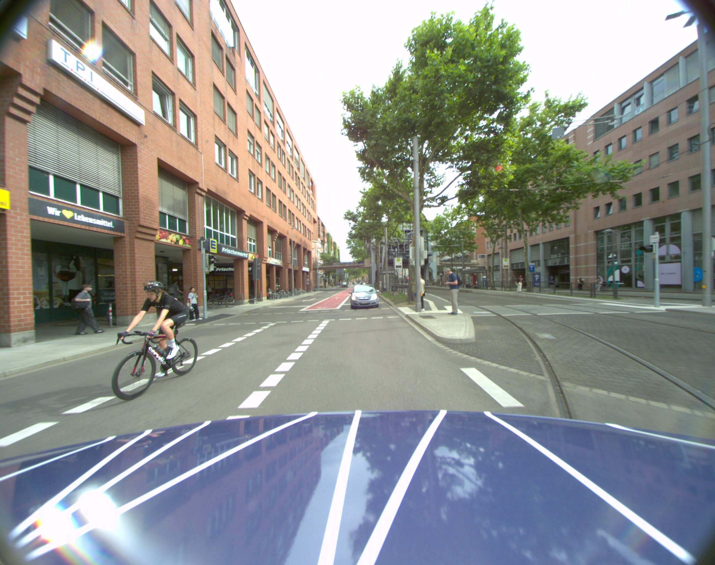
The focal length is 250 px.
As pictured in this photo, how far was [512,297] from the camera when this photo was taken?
21.2 metres

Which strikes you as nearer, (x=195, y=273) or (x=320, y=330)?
(x=320, y=330)

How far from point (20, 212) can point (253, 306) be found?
13.1m

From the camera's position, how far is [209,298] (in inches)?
598

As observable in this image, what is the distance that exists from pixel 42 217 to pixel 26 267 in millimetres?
1587

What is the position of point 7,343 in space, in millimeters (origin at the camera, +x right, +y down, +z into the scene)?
(-9520, 1577, 6797)

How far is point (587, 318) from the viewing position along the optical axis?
387 inches

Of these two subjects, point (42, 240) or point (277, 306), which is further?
point (277, 306)

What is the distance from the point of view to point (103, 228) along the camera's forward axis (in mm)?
9321

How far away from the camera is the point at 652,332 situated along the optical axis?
23.8 feet

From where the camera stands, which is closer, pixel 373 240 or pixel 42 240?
pixel 42 240

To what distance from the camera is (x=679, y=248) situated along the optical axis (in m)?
21.4

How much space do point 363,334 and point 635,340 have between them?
711 cm

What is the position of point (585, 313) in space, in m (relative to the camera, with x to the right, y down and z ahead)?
(10.33, 1.29, 11.45)

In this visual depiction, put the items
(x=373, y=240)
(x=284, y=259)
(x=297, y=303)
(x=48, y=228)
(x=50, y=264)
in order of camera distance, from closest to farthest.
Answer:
(x=48, y=228) < (x=50, y=264) < (x=297, y=303) < (x=284, y=259) < (x=373, y=240)

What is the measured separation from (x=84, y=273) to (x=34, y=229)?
5.37 metres

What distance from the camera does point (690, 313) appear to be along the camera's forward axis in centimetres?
976

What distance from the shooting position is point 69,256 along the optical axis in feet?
38.1

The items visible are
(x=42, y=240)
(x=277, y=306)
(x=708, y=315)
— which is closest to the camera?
(x=708, y=315)

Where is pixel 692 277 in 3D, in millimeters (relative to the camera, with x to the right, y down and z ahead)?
(27566, -686, 20735)

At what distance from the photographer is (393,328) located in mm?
9096

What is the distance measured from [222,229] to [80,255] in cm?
895

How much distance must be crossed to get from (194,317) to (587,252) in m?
40.2
